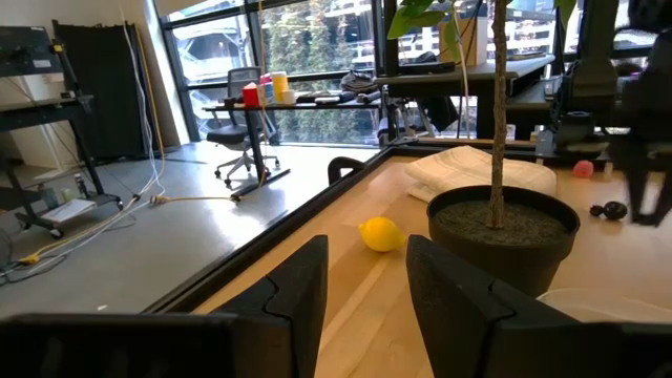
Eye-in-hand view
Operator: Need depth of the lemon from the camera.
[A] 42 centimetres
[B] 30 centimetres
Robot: [A]
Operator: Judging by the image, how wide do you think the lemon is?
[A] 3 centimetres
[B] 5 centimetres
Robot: [B]
